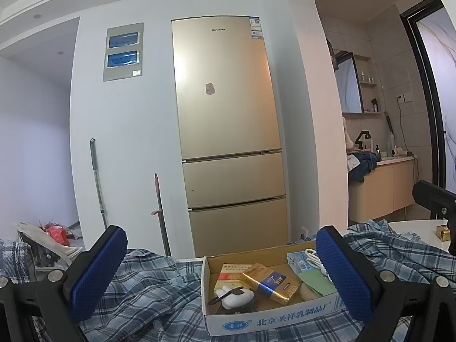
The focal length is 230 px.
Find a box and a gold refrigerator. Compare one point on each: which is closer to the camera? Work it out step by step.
Box: pixel (270, 315), depth ≈ 22.7 cm
Gold refrigerator: pixel (231, 149), depth ≈ 114.4 cm
Depths: 22.7 < 114.4
Closer: box
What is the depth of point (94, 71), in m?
1.526
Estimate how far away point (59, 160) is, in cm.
287.3
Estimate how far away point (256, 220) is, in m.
1.156
